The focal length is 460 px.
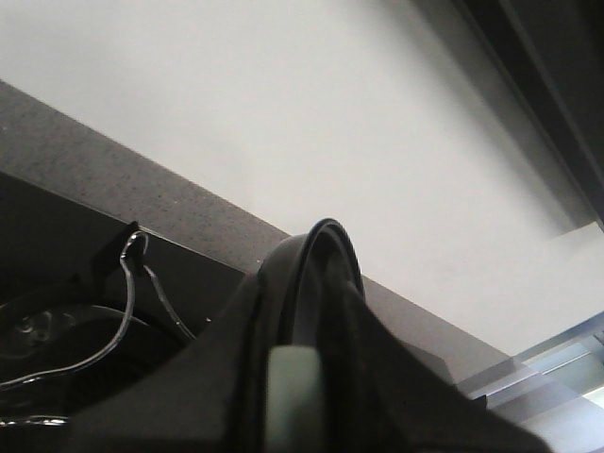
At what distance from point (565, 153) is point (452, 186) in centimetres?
13.6

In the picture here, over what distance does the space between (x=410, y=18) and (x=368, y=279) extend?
16.33 inches

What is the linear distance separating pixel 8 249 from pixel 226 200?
257 mm

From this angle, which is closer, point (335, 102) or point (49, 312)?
point (49, 312)

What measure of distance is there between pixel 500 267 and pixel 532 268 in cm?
7.1

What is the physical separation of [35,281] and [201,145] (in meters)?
0.212

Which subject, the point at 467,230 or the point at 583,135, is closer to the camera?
the point at 583,135

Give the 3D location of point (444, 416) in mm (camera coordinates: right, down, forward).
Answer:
(20, 29, 64)

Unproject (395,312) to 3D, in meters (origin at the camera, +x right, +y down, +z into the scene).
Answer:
(0.146, 0.167, 0.725)

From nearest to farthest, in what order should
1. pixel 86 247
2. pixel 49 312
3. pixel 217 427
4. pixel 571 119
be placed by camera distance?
pixel 217 427, pixel 49 312, pixel 86 247, pixel 571 119

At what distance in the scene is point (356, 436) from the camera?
0.242ft

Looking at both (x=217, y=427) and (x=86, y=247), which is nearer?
(x=217, y=427)

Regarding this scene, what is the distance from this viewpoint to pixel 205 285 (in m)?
0.415

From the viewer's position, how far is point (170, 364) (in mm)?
77

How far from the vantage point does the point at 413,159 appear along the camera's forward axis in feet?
1.782

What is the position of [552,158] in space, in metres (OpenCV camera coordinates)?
(0.318, -0.061, 0.594)

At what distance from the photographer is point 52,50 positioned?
1.198 feet

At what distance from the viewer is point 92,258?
1.118 ft

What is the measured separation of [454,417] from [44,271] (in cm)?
30.7

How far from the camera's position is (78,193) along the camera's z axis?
0.366 metres

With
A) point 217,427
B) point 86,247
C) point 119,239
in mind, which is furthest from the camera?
point 86,247

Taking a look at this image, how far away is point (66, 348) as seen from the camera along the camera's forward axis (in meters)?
0.268

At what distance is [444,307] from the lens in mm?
847
